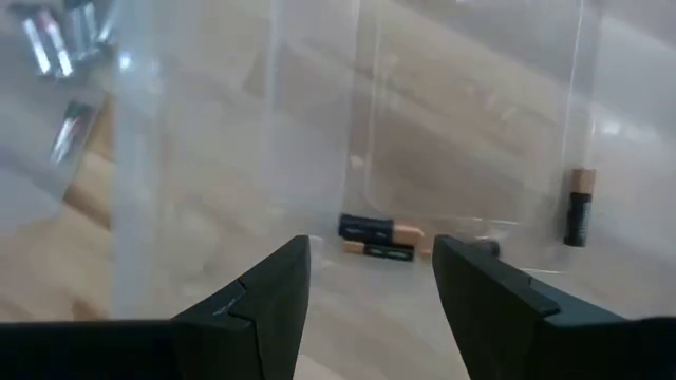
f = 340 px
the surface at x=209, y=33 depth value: 8.7 in.
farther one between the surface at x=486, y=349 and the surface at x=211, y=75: The surface at x=211, y=75.
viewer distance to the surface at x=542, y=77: 7.8 in.
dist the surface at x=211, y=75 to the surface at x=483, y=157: 7.1 in.
